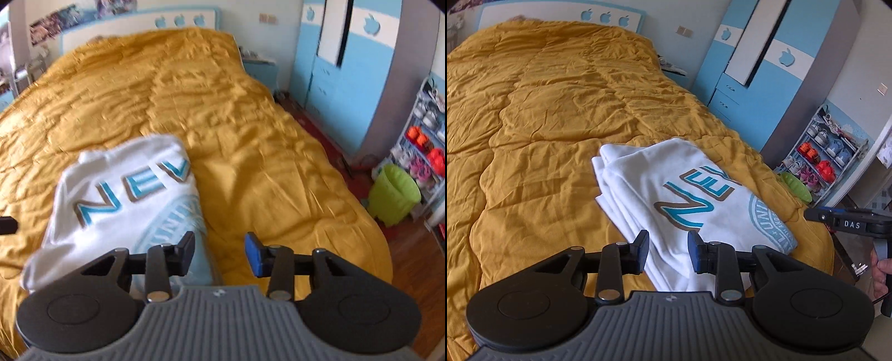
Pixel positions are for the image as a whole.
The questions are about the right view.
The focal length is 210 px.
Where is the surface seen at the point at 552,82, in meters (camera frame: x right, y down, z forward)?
(-0.391, -0.342, 0.549)

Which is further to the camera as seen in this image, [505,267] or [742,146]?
[742,146]

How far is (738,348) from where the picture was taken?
1.49 inches

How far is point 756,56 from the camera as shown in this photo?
1.342 m

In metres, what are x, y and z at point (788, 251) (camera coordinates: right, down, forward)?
(0.180, 0.100, 0.270)

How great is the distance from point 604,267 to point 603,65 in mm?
1113

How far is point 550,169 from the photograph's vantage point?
294mm

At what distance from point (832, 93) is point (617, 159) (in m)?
1.930

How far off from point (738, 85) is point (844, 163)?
43.53 inches

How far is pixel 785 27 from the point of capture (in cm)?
108.3

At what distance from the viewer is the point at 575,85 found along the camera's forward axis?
0.547m

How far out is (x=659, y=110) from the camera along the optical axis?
0.623m

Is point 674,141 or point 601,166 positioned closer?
point 601,166

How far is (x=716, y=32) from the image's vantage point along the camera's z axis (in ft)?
5.742

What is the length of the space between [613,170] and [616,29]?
1.593 m

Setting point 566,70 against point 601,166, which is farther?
point 566,70

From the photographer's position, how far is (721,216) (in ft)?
0.943

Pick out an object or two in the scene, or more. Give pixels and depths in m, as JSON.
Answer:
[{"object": "folded white T-shirt", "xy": [669, 200], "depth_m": 0.300}]
